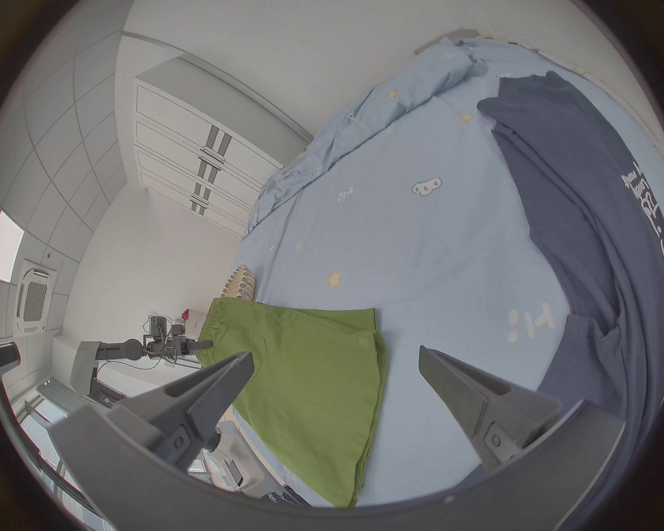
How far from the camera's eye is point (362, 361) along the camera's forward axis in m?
0.228

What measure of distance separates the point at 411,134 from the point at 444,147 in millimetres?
125

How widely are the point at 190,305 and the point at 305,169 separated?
340.8 cm

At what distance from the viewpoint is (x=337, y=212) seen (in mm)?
445

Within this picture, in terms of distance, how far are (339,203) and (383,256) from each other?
0.775 ft

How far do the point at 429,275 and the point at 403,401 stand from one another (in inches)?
6.23

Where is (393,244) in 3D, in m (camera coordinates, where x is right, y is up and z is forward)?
(0.100, 0.035, 0.280)

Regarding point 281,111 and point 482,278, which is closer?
point 482,278

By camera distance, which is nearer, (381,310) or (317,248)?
(381,310)

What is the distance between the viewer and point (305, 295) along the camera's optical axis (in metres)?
0.401

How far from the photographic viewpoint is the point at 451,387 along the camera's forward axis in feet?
0.186

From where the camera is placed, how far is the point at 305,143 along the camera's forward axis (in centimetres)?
150.4

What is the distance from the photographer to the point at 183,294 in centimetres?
267.8

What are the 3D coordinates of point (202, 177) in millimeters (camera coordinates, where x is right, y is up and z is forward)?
(-1302, 899, 1457)

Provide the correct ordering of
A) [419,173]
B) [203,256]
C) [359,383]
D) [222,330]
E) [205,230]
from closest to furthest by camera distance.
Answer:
[359,383] → [419,173] → [222,330] → [205,230] → [203,256]

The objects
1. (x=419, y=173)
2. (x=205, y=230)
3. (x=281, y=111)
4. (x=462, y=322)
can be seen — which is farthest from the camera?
(x=205, y=230)

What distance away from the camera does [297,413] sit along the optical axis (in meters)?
0.253

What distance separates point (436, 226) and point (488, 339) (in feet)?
0.533

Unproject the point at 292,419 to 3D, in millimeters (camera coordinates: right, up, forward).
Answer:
(-68, -267, 251)

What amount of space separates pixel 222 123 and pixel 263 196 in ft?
2.316

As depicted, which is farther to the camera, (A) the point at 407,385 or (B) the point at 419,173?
(B) the point at 419,173

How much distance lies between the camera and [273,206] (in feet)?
3.073

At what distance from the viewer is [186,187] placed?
1.598 meters
